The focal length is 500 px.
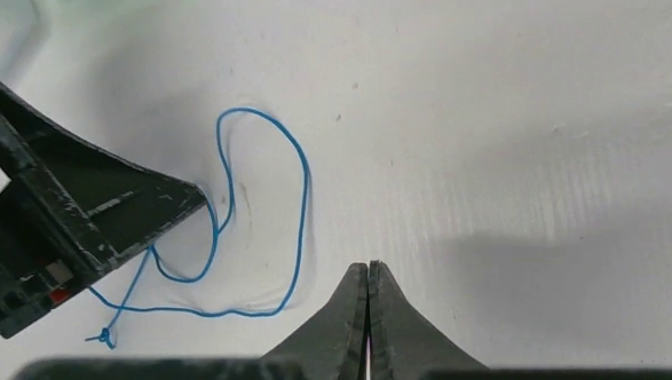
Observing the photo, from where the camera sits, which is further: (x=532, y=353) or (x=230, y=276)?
(x=230, y=276)

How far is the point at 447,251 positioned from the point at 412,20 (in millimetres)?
100

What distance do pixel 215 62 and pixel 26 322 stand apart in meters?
0.158

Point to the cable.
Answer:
(303, 198)

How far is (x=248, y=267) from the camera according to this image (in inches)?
10.46

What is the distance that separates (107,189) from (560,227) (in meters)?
0.198

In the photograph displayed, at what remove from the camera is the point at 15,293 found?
20.8cm

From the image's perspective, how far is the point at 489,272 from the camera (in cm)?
19.0

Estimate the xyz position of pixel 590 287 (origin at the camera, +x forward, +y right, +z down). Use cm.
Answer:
(16.8, 9.1, 3.5)

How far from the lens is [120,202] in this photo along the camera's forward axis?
0.238m

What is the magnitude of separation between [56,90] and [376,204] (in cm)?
28.6

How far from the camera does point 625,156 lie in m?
0.164

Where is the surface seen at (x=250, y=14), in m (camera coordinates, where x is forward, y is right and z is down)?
(0.270, -0.045, -0.093)

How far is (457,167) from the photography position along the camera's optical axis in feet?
0.655

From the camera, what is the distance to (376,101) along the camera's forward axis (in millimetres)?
223

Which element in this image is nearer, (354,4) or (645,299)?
(645,299)

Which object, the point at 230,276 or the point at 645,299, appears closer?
the point at 645,299

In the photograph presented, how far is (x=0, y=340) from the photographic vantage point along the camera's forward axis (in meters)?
0.430
